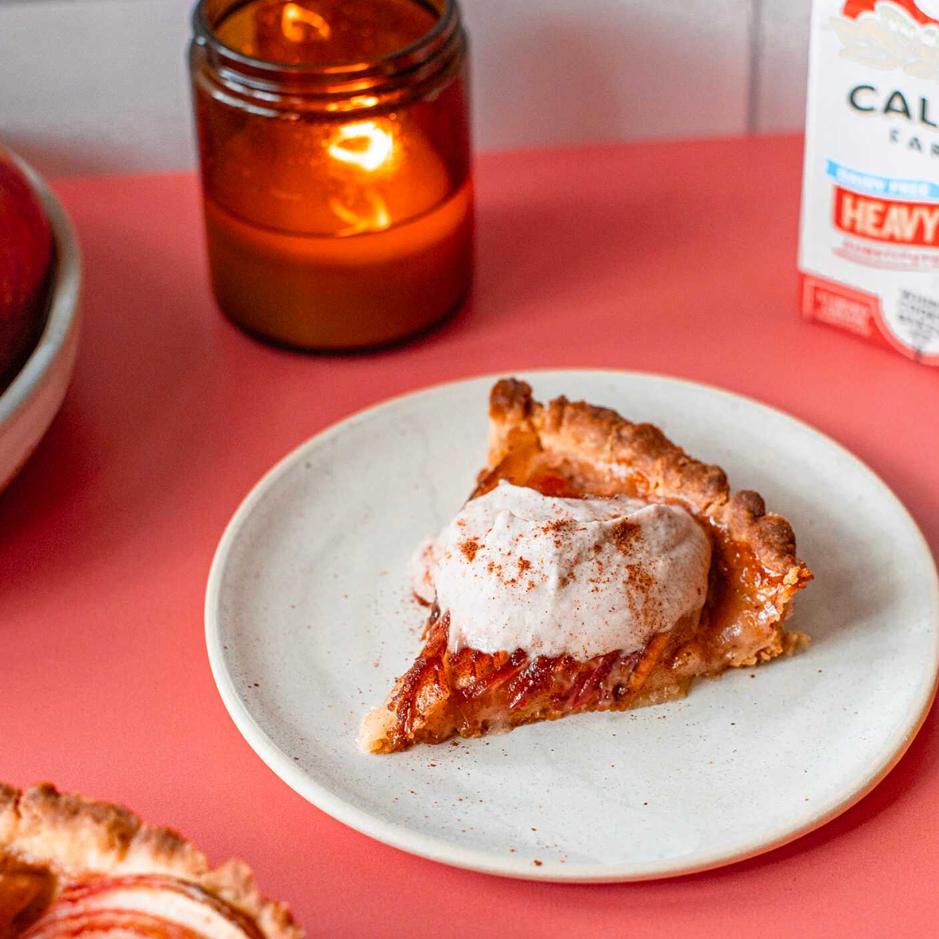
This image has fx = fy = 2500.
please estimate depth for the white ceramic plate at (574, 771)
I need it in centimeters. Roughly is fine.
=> 62 cm
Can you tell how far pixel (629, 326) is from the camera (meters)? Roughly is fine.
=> 0.77 m
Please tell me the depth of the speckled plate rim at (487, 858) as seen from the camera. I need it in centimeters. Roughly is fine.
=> 59 cm
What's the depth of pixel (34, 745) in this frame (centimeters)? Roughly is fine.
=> 64 cm
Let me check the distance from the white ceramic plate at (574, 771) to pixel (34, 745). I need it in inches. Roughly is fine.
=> 5 in
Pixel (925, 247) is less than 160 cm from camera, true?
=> Yes
